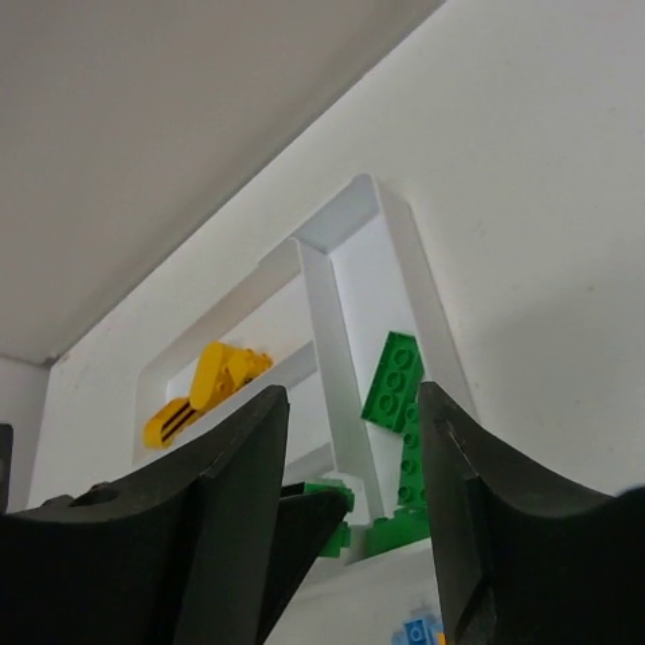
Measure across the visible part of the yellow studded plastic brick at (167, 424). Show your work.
Actual span ~ 5.1 cm
Edges: (146, 445), (188, 404)
Span in the image = sqrt((188 - 146)**2 + (445 - 404)**2) = 59 px
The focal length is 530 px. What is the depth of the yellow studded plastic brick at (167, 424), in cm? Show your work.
Distance from the camera = focal length * actual span / span in the image = 530 * 5.1 / 59 = 45.8 cm
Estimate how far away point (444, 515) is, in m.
0.083
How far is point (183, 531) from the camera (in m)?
0.064
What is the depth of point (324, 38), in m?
0.509
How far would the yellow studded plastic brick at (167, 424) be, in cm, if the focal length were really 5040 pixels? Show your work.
Distance from the camera = focal length * actual span / span in the image = 5040 * 5.1 / 59 = 435.7 cm
